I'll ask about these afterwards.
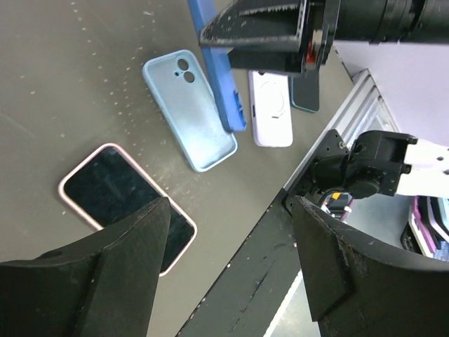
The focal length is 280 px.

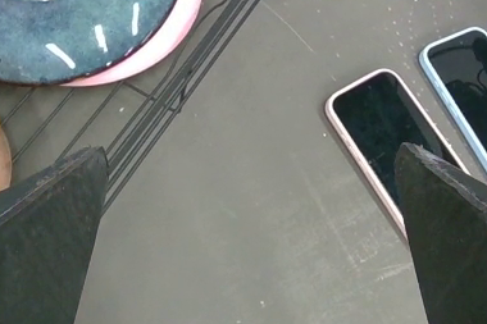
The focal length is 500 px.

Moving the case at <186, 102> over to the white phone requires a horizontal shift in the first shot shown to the right.
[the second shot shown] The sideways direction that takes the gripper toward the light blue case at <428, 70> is right.
